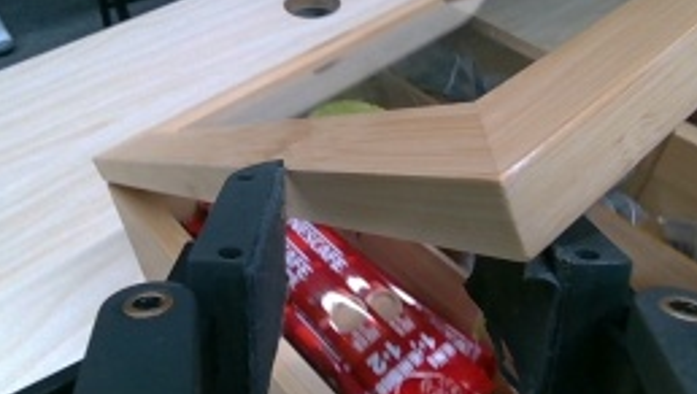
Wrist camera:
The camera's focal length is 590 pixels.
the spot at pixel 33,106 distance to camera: 16.1 inches.
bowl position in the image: Not in frame.
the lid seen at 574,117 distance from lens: 3.2 inches.
